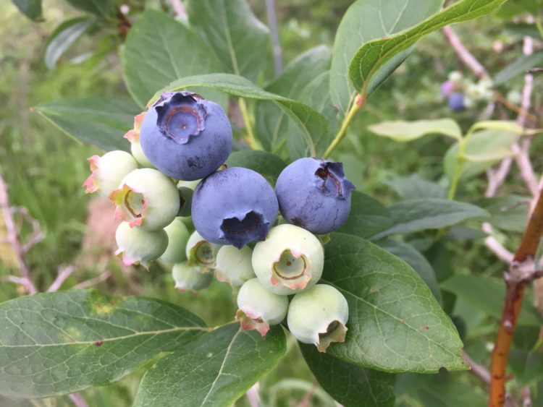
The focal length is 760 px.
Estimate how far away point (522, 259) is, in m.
0.164
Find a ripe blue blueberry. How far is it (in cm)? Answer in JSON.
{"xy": [186, 135], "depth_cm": 12.4}
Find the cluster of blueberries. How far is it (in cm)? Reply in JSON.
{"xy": [227, 217], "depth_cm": 12.3}
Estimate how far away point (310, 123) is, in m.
0.149
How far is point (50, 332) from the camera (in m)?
0.144
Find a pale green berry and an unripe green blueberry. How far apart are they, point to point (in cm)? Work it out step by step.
Pale green berry: pixel (146, 199), depth ~ 12.7 cm
Unripe green blueberry: pixel (288, 259), depth ~ 12.8 cm
Gap in the image plane ~ 2.6 cm
Depth gap = 12.8 - 12.7 = 0.1 cm
Straight-line distance = sqrt(gap in the image plane**2 + depth gap**2) = sqrt(2.6**2 + 0.1**2) = 2.6 cm
